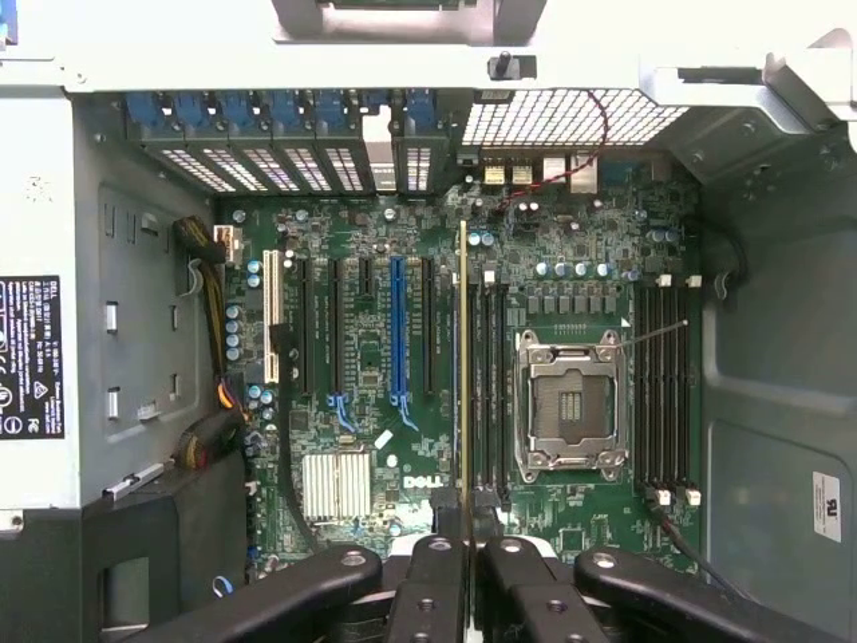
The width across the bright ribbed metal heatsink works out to 4.4 centimetres.
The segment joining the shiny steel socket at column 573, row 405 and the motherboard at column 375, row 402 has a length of 13.4 centimetres.
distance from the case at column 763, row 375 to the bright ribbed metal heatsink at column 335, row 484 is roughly 27.2 centimetres
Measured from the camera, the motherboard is 35.6 centimetres away.
